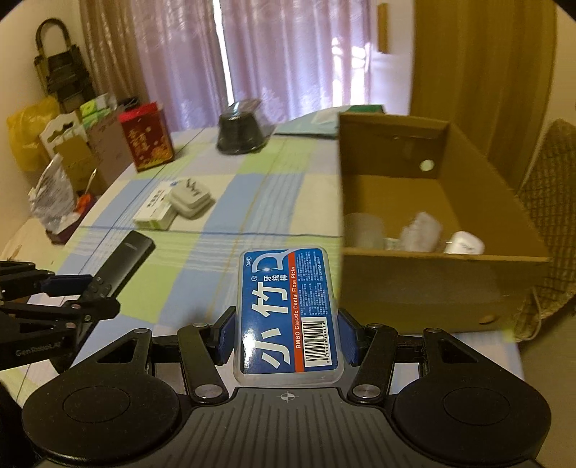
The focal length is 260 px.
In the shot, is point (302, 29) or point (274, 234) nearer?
point (274, 234)

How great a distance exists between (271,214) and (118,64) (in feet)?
6.108

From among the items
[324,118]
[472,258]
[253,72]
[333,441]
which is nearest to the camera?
[333,441]

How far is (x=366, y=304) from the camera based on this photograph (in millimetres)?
232

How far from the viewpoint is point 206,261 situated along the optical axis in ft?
1.237

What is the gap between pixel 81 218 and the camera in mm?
907

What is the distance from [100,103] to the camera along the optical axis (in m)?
1.077

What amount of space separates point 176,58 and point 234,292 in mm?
1605

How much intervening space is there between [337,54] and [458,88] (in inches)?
34.88

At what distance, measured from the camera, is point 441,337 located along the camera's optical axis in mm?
78

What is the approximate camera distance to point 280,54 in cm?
121.6

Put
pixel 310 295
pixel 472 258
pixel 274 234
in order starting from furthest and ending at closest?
pixel 274 234
pixel 472 258
pixel 310 295

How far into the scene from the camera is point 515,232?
221 mm

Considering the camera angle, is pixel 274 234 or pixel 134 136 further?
pixel 134 136

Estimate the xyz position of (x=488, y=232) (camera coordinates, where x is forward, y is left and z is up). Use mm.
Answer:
(286, -269, 23)

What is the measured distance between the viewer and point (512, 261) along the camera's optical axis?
0.547 feet

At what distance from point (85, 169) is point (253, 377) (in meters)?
1.376

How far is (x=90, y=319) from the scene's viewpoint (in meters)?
0.152

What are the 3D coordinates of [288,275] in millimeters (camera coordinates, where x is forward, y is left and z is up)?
(139, -1, -14)

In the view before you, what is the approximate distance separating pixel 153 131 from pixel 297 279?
0.597 m

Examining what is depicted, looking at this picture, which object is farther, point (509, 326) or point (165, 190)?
point (165, 190)

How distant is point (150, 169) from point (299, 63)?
1122mm

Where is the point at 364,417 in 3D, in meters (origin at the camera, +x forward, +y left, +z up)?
(0.048, -0.016, -0.036)
